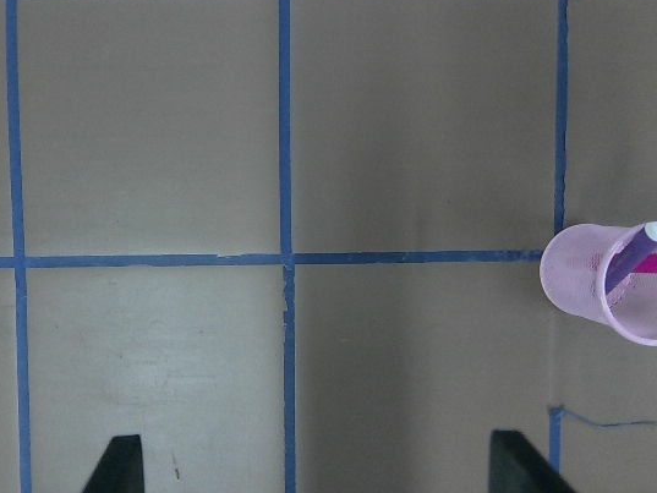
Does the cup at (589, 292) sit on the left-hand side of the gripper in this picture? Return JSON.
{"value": false}
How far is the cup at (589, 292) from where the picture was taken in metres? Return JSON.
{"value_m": 0.43}
